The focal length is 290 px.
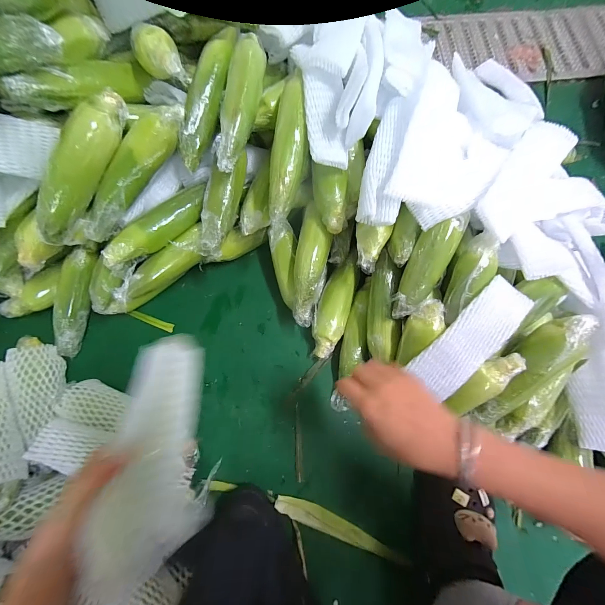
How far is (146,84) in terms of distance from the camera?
46.4cm

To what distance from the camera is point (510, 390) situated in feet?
1.37

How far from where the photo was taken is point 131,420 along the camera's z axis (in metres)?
0.29

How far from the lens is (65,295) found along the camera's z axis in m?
0.50

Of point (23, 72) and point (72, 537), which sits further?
point (23, 72)

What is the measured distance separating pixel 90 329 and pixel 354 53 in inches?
25.93

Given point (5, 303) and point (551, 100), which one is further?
point (551, 100)

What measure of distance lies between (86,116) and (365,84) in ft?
1.28

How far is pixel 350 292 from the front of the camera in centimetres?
53.9

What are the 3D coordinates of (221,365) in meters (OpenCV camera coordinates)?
(-0.156, 0.121, 0.546)

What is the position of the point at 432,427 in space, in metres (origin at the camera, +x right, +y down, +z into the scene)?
(0.123, 0.118, 0.269)

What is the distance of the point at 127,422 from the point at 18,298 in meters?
0.43

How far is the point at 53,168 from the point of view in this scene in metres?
0.38

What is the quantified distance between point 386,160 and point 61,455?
0.61 m

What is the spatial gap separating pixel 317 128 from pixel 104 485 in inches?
19.62

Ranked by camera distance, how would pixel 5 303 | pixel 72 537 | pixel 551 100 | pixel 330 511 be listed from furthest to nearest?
pixel 551 100 → pixel 5 303 → pixel 330 511 → pixel 72 537

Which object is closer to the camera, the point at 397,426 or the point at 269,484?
the point at 397,426

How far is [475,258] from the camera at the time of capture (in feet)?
1.39

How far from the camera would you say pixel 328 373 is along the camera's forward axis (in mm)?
540

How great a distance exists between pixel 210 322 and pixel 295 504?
0.35 meters

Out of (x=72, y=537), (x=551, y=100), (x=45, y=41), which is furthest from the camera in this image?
(x=551, y=100)

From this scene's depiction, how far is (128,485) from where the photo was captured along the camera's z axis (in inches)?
10.49

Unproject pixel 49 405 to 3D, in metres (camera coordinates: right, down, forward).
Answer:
(-0.413, 0.167, 0.465)
